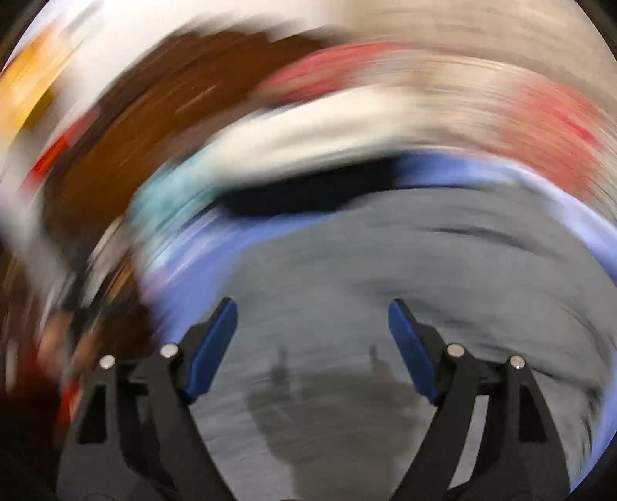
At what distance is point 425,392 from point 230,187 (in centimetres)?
49.9

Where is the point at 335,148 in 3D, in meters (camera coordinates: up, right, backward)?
(0.167, 0.043, -0.396)

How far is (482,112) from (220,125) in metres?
0.81

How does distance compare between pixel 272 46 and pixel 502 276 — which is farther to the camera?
pixel 272 46

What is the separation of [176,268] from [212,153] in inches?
10.96

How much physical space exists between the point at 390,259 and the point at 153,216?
60.8 cm

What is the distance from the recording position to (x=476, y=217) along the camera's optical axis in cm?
26.5

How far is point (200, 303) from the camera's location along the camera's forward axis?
36.6cm

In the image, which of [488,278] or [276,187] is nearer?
[488,278]

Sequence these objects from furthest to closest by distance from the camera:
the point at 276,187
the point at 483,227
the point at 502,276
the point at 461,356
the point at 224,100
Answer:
the point at 224,100, the point at 276,187, the point at 483,227, the point at 502,276, the point at 461,356

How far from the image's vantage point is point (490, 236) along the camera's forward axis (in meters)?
0.24

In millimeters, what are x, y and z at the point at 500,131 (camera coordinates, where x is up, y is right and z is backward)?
(230, 393, -332)

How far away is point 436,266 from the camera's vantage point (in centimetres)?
23.8

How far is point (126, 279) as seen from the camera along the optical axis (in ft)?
1.65

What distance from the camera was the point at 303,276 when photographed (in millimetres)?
306

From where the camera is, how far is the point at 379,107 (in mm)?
387

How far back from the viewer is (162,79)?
642mm

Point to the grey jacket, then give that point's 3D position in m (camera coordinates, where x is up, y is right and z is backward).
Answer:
[385,269], at (-0.032, 0.088, -0.269)
